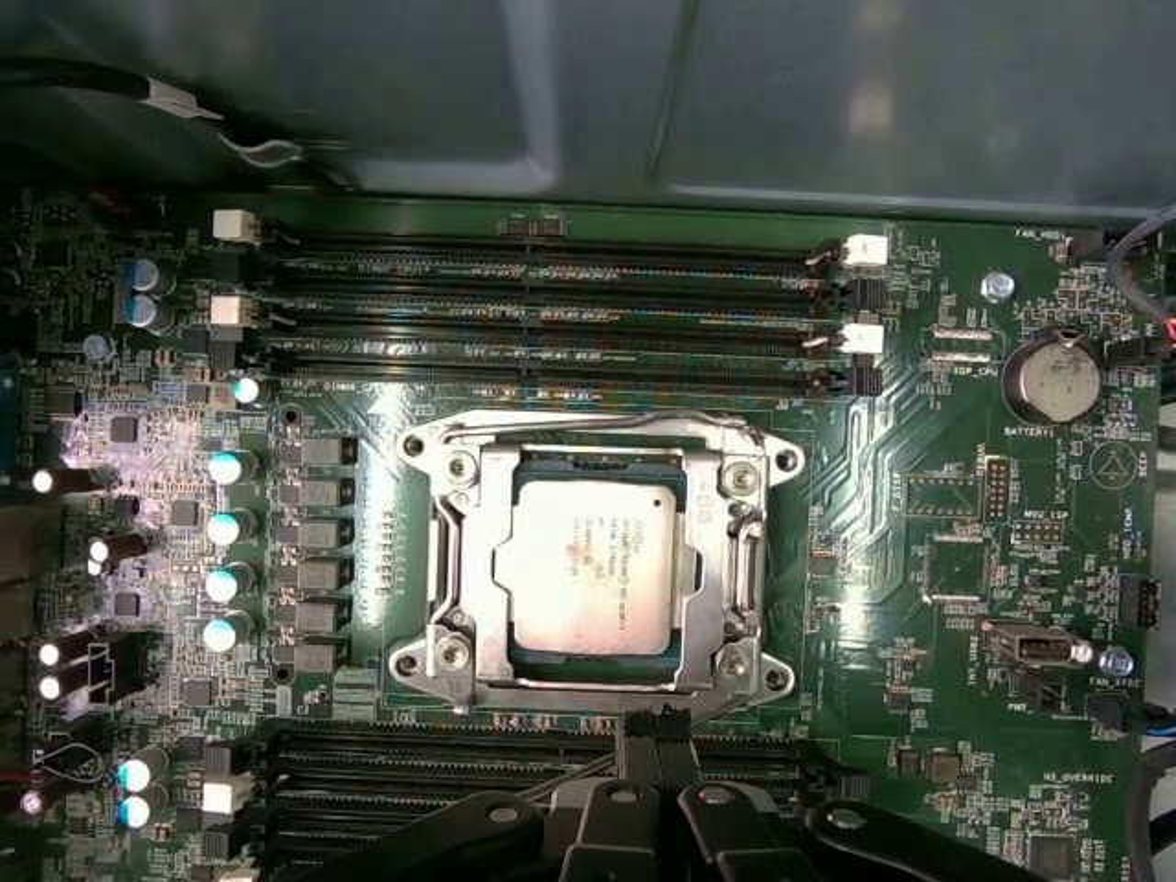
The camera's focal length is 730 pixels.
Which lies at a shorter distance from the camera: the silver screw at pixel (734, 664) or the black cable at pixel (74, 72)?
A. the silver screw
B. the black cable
B

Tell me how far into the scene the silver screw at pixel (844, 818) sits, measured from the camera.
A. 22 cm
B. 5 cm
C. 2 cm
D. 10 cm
D

